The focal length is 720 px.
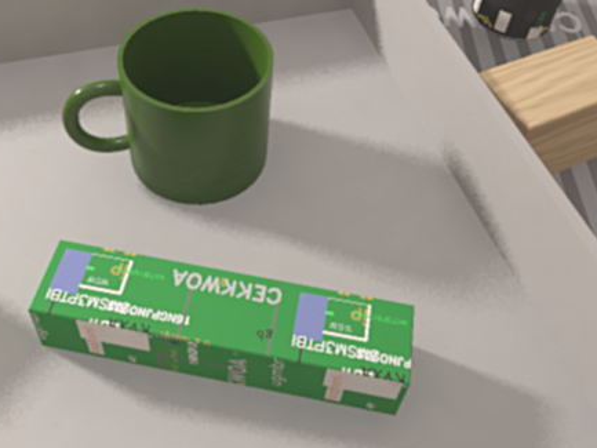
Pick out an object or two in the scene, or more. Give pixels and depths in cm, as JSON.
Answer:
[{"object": "mug", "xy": [188, 76], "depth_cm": 48.0}]

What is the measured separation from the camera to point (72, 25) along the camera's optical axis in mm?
507

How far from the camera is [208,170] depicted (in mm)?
428

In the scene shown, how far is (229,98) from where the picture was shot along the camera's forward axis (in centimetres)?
49.4

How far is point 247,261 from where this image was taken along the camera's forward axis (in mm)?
433

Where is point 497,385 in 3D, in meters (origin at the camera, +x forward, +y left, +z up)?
(0.401, -0.106, -0.085)

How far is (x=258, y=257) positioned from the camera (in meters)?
0.436

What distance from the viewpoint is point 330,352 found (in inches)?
14.16

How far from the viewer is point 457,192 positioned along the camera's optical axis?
1.568 ft

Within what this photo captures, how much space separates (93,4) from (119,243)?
0.606 feet

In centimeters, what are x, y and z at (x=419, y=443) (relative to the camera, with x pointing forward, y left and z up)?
(37.9, -6.1, -11.0)

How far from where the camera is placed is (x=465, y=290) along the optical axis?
0.435m
